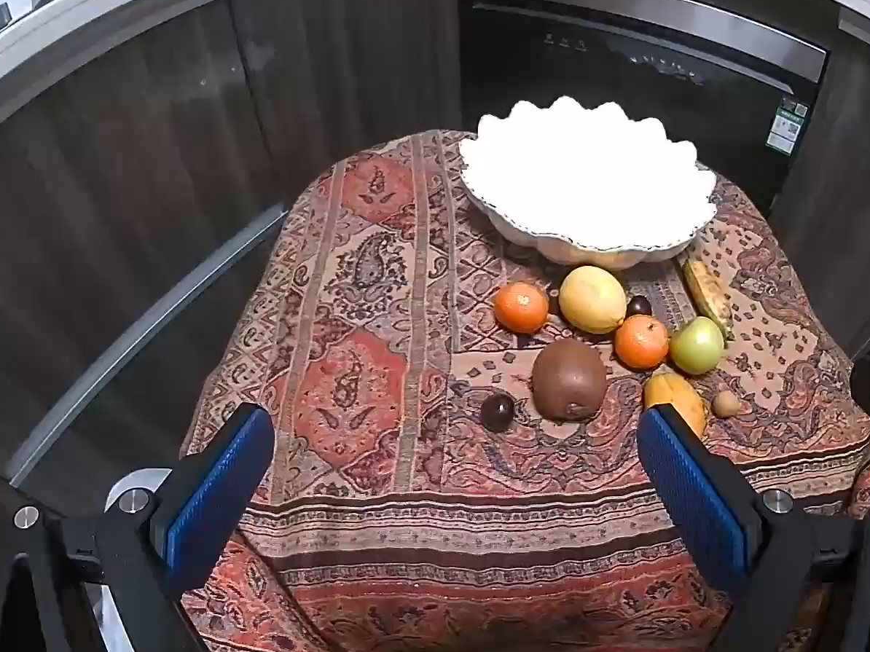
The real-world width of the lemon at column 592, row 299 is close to 60 millimetres.
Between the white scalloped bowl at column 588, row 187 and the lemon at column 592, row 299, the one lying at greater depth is the white scalloped bowl.
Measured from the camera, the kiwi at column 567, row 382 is 309 millimetres away.
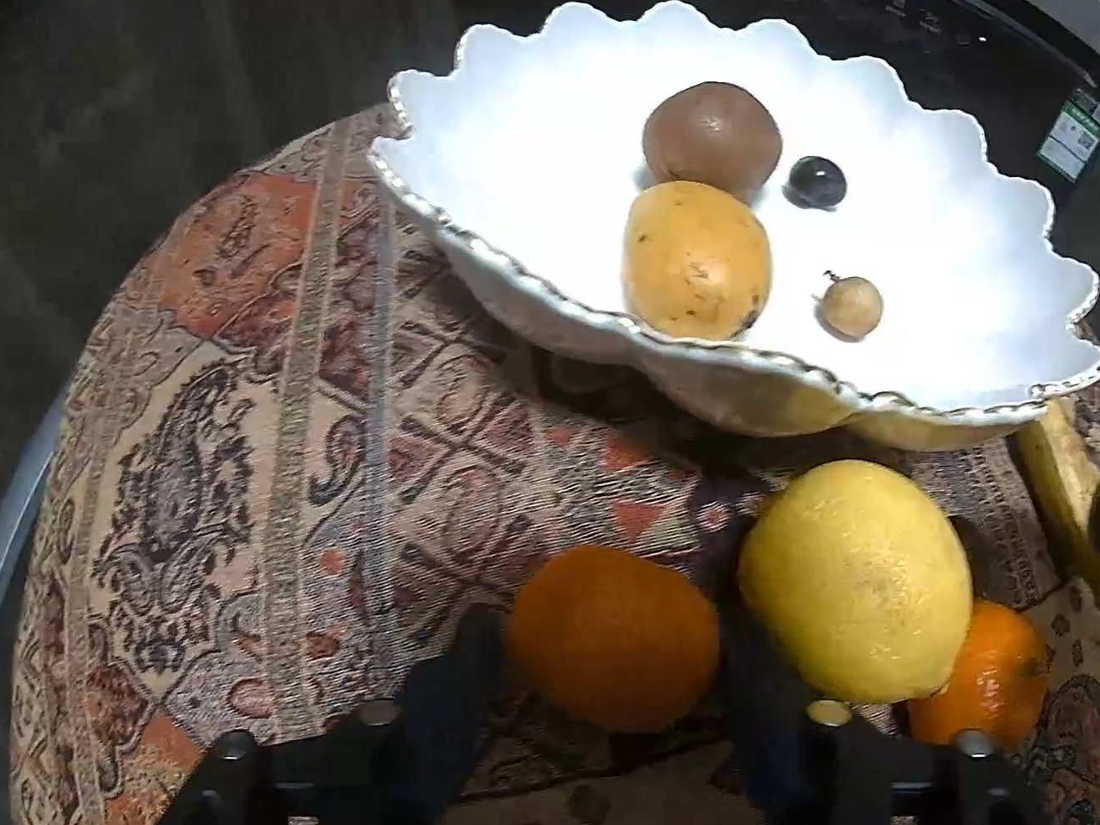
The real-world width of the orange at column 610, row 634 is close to 45 millimetres.
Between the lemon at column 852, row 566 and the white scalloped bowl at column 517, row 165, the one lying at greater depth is the white scalloped bowl.
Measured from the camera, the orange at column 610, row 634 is 95 millimetres away.
